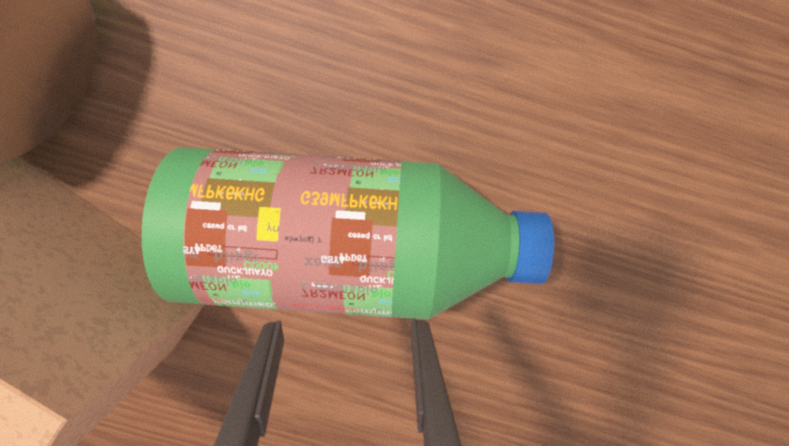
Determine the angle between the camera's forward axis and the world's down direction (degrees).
12

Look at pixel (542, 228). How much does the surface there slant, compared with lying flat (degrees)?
47

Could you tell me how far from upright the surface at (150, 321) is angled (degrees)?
0

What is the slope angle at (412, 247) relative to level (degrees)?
11

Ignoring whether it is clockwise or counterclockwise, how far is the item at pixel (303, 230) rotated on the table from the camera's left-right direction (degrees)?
4

